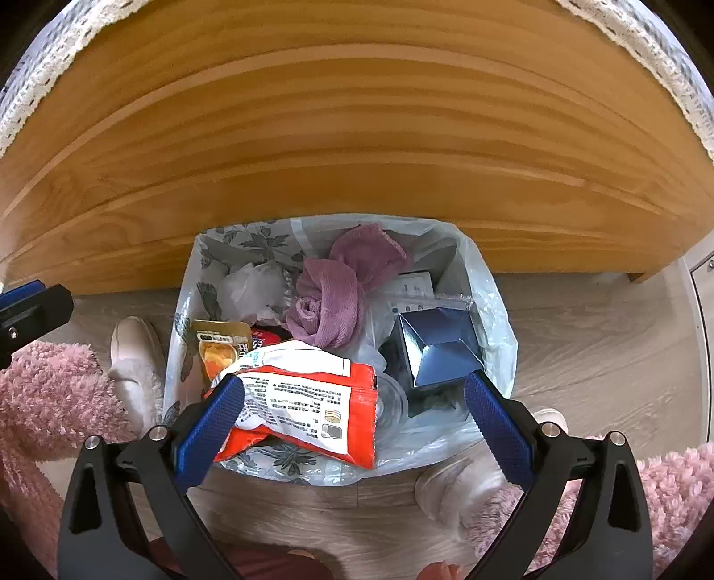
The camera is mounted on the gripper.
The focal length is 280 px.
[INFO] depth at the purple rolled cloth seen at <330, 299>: 21.7 cm.
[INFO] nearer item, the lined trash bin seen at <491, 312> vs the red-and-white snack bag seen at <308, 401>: The red-and-white snack bag.
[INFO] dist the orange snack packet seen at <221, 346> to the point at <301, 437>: 12.1 cm.
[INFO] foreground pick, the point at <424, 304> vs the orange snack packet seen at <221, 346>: The orange snack packet seen at <221, 346>.
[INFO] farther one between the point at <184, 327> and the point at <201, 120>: The point at <184, 327>.
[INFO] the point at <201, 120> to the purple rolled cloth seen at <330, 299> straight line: 16.3 cm.
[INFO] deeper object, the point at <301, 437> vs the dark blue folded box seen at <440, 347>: The dark blue folded box seen at <440, 347>.
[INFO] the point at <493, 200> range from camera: 20.8 cm.
